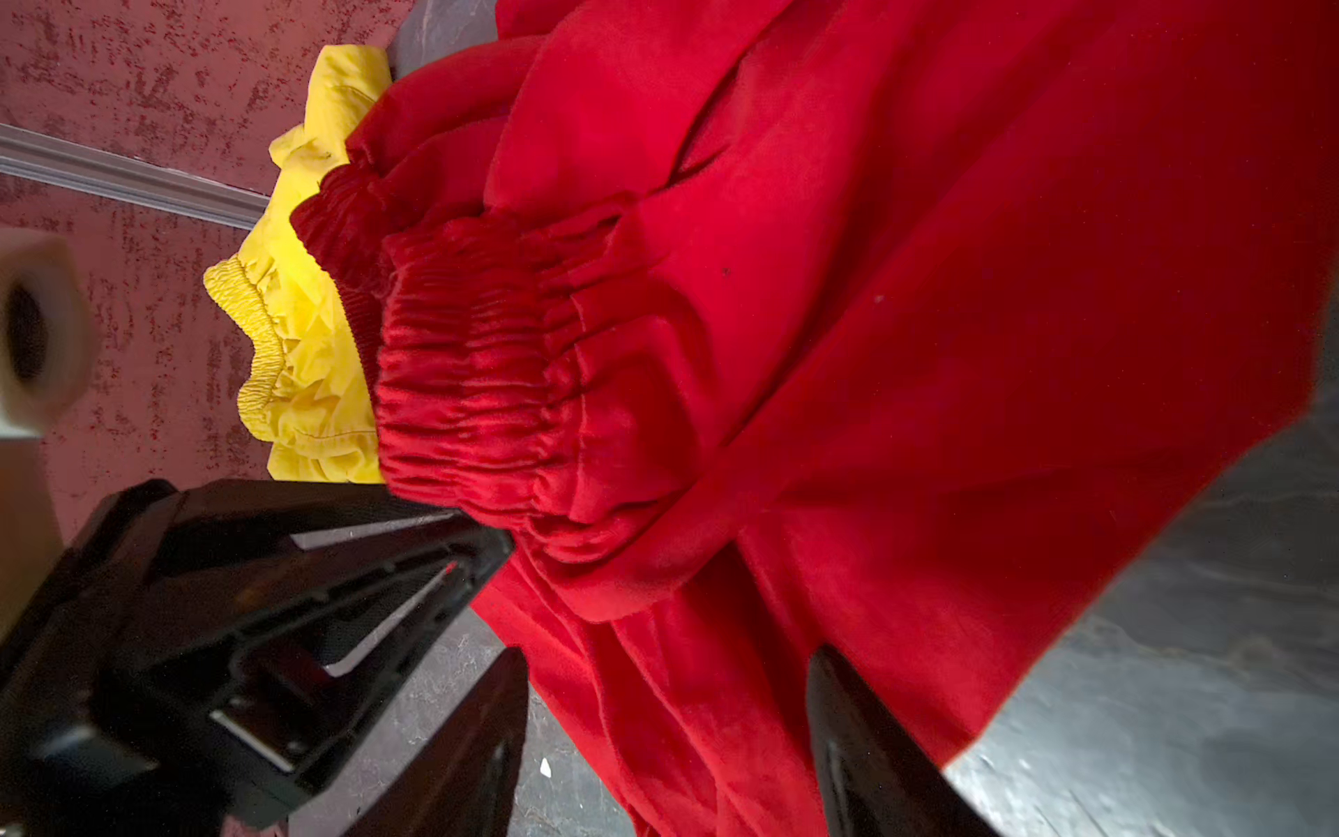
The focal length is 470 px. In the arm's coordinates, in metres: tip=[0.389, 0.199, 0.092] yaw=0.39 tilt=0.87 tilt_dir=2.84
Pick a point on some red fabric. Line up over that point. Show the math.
Red fabric: pixel (839, 300)
Where the gripper would land: (759, 616)
Error right in the picture ≈ 0.023 m
Error up in the picture ≈ 0.075 m
Picture right, in the arm's axes = (cos(yaw), sin(yaw)) = (cos(0.39), sin(0.39)) = (0.925, 0.380)
Picture up, in the arm's axes = (-sin(yaw), cos(yaw)) = (-0.380, 0.925)
Move = error right × picture right + error up × picture up = 0.023 × (0.925, 0.380) + 0.075 × (-0.380, 0.925) = (-0.007, 0.078) m
Target = tip + move = (0.389, 0.199) + (-0.007, 0.078) = (0.382, 0.277) m
Length of the move = √((-0.007)² + 0.078²) = 0.078 m
Lined up before the move (within 0.02 m)? 0.078 ≥ 0.02, so no
